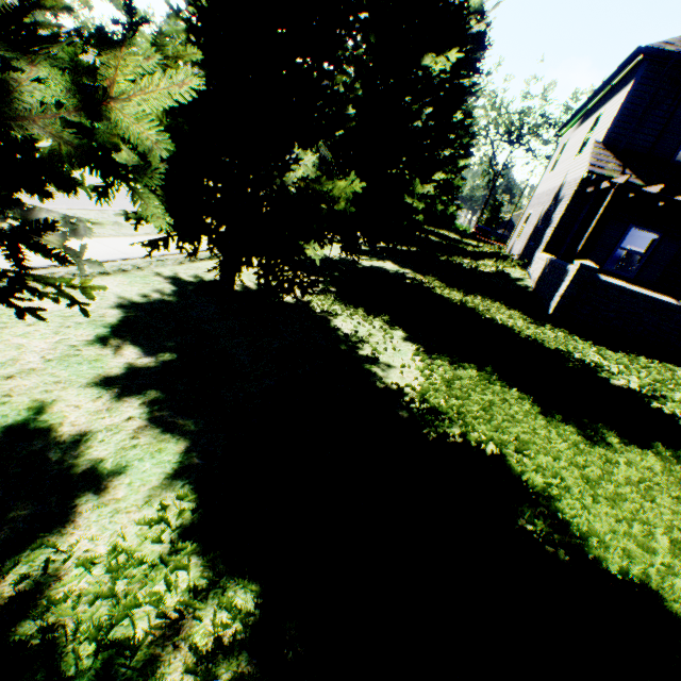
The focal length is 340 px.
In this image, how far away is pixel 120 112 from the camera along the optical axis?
4.98 feet

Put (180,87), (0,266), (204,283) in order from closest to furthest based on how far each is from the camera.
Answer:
1. (180,87)
2. (0,266)
3. (204,283)

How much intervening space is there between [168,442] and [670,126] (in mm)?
15670

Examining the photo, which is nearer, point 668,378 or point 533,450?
point 533,450

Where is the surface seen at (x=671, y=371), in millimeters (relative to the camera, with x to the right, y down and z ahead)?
(6875, 651, 7062)

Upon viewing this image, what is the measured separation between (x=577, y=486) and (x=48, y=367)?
17.5ft

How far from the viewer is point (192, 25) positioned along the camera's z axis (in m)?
4.59

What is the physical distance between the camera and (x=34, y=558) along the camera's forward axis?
2012 mm

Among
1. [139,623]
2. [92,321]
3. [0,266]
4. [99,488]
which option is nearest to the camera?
[139,623]

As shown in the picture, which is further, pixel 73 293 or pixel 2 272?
pixel 73 293

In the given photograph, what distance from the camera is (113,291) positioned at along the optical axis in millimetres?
5316

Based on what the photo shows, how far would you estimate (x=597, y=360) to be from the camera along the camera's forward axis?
7000mm

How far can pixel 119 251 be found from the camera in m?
6.57

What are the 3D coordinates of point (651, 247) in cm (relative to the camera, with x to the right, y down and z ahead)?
(1049, -314, 1148)

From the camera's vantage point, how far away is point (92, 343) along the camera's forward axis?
4.03 metres

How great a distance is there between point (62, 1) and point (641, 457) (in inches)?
263

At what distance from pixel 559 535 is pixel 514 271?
12.0 m

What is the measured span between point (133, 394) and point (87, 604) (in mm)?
1972

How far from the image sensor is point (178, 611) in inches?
75.7

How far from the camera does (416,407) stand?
160 inches

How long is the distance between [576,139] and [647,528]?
17824mm

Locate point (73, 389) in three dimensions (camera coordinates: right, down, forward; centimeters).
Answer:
(-259, 48, 331)

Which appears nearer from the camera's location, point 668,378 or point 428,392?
point 428,392
